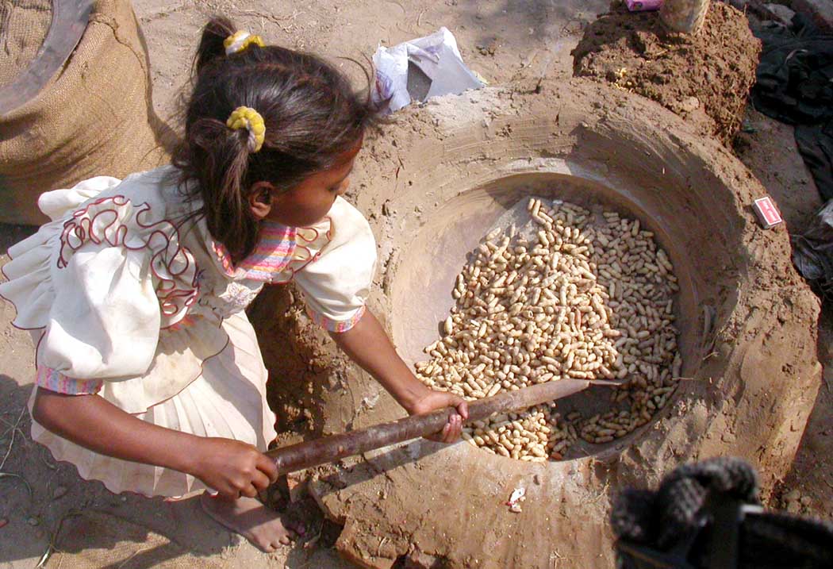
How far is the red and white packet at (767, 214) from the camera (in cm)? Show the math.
Edge pixels: (759, 198), (774, 226)
True size: about 10.4 cm
Size in pixels = sqrt((774 - 759)^2 + (226 - 198)^2) = 32 px
Focal length: about 710 px
Distance = focal length * true size / size in pixels = 710 * 10.4 / 32 = 230.8 cm
